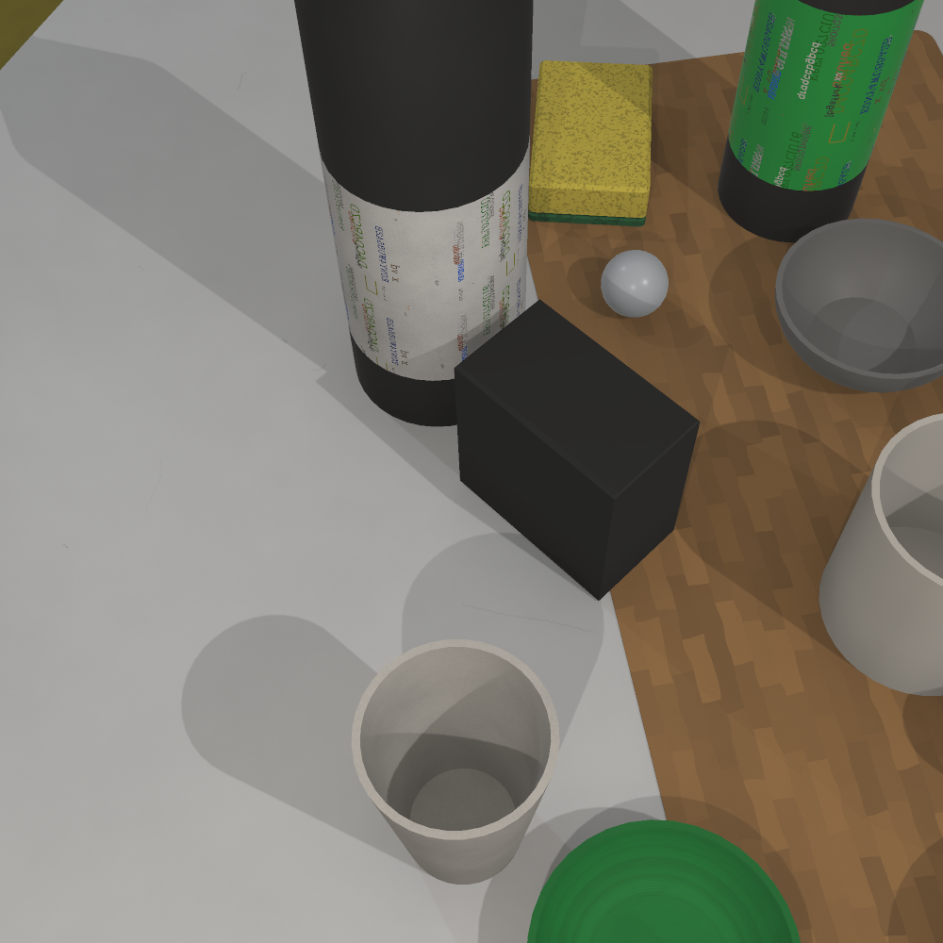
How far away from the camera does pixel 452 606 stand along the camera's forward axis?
58.0cm

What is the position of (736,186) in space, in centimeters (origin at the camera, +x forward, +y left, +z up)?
(68.0, -14.3, 15.4)

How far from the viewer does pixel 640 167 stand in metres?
0.680

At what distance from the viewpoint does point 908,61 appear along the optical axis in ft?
2.499

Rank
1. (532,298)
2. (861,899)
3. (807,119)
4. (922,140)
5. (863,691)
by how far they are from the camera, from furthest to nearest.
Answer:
1. (922,140)
2. (532,298)
3. (807,119)
4. (863,691)
5. (861,899)

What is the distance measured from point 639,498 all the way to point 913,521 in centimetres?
15.1

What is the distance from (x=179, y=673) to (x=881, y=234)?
412 mm

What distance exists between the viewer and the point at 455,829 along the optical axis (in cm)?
52.2

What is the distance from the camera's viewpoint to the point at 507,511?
1.942 feet

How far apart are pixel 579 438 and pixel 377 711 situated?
140 millimetres

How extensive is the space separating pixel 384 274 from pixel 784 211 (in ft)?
0.818

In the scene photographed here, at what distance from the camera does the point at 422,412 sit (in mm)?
622

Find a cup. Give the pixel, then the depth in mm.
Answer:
(456,754), 525 mm

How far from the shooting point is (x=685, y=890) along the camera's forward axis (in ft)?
1.657

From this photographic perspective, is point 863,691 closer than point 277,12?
Yes

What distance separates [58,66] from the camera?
2.545 feet

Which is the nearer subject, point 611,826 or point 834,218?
point 611,826

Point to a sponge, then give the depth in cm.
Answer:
(591, 143), 69.0 cm

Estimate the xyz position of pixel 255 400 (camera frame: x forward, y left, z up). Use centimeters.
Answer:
(64.2, 11.1, 3.6)
